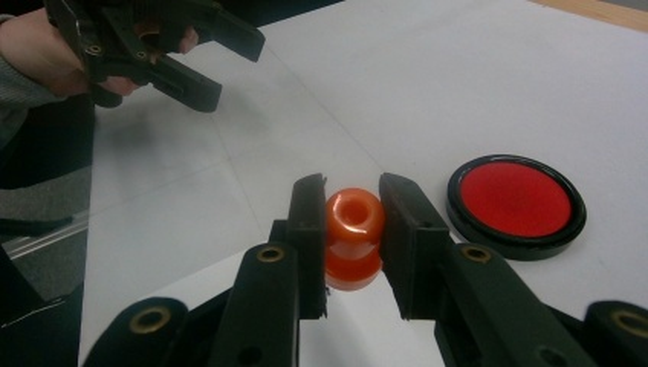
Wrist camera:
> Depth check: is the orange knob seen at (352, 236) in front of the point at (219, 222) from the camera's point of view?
yes
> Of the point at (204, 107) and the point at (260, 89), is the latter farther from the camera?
yes
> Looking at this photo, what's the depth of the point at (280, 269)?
It's roughly 2.6 inches from the lens.
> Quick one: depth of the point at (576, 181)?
It's 7.9 inches away.
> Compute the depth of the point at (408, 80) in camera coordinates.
I'd estimate 12.1 inches.
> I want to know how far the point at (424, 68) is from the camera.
12.6 inches from the camera.
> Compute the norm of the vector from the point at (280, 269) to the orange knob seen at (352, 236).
~1.2 inches
